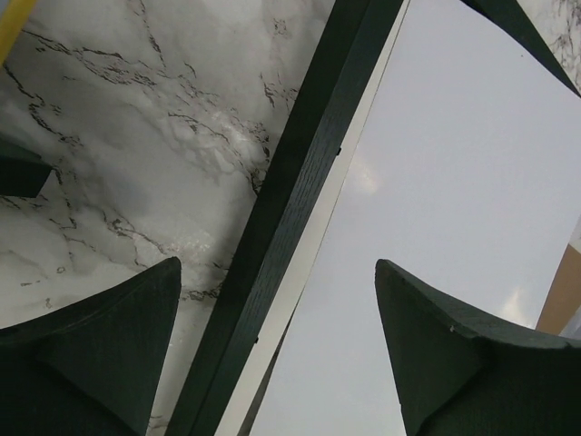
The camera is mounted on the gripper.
- Which one is deeper in the image, the point at (118, 332) or the point at (402, 213)?
A) the point at (118, 332) B) the point at (402, 213)
- B
- Which one is deeper in the image, the point at (233, 274) or the point at (495, 186)?
A) the point at (233, 274) B) the point at (495, 186)
- B
- Which one is deeper in the image, the point at (308, 215) or the point at (88, 80)?
A) the point at (88, 80) B) the point at (308, 215)
- B
- Find the real distance, not the image one, between the point at (308, 215) and the point at (402, 213).
A) 0.192 metres B) 0.088 metres
- B
- distance camera the point at (97, 325)
A) 0.085 metres B) 0.173 metres
- A
